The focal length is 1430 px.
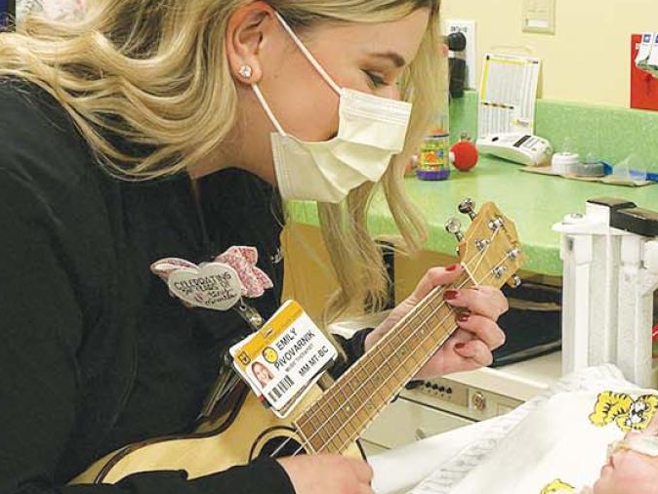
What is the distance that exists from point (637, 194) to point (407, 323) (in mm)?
1044

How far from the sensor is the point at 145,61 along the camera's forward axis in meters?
1.38

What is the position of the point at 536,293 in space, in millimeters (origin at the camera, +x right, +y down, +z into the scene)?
(357, 80, 2456)

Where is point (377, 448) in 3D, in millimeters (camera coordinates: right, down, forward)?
(84, 351, 2495)

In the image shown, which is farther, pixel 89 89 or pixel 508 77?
pixel 508 77

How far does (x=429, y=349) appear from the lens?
160 cm

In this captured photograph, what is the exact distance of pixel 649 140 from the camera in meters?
2.62

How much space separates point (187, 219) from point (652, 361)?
80 centimetres

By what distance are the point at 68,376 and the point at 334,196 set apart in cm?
39

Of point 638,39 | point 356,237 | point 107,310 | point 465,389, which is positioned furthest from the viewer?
point 638,39

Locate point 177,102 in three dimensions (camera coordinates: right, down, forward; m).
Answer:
(-0.14, -0.13, 1.35)

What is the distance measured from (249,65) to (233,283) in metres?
0.21

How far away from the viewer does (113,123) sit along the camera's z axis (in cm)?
134

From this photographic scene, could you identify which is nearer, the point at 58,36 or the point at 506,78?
the point at 58,36

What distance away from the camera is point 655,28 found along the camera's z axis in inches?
102

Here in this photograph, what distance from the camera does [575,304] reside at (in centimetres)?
174

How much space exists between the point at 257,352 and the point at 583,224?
0.53 metres

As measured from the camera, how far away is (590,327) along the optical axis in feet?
5.76

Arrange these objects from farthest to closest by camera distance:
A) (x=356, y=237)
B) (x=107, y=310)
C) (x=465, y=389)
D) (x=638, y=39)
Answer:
(x=638, y=39) → (x=465, y=389) → (x=356, y=237) → (x=107, y=310)

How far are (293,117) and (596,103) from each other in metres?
1.40

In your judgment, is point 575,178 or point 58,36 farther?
point 575,178

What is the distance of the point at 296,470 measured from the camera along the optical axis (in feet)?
4.36

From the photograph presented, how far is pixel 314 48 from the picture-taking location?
1396 millimetres
